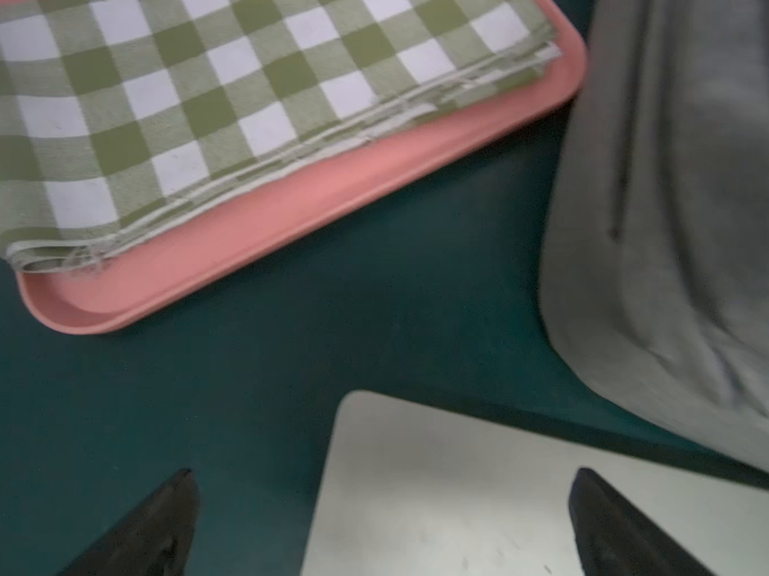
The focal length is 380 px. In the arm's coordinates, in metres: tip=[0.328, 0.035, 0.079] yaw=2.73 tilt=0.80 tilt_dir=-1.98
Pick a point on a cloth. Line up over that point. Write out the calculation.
Cloth: pixel (228, 87)
Where the gripper would land: (384, 472)
Gap right in the image ~ -0.084 m
Gap up in the image ~ 0.178 m
Image right, in the arm's axes = (cos(yaw), sin(yaw)) = (cos(2.73), sin(2.73)) = (-0.916, 0.400)
Image up, in the arm's axes = (-sin(yaw), cos(yaw)) = (-0.400, -0.916)
Move = gap right * image right + gap up * image up = -0.084 * (-0.916, 0.400) + 0.178 * (-0.400, -0.916) = (0.006, -0.197) m
Goal = tip + move = (0.328, 0.035) + (0.006, -0.197) = (0.334, -0.162) m
Length of the move = sqrt(0.006**2 + (-0.197)**2) = 0.197 m
Lined up to begin with (within 0.02 m)? 0.197 >= 0.02, so no
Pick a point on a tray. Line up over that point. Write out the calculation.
Tray: pixel (288, 220)
Where the gripper would land: (384, 472)
Gap right in the image ~ -0.047 m
Gap up in the image ~ 0.106 m
Image right, in the arm's axes = (cos(yaw), sin(yaw)) = (cos(2.73), sin(2.73)) = (-0.916, 0.400)
Image up, in the arm's axes = (-sin(yaw), cos(yaw)) = (-0.400, -0.916)
Move = gap right * image right + gap up * image up = -0.047 * (-0.916, 0.400) + 0.106 * (-0.400, -0.916) = (0.001, -0.116) m
Goal = tip + move = (0.328, 0.035) + (0.001, -0.116) = (0.329, -0.081) m
Length of the move = sqrt(0.001**2 + (-0.116)**2) = 0.116 m
Lined up to begin with (within 0.02 m)? 0.116 >= 0.02, so no
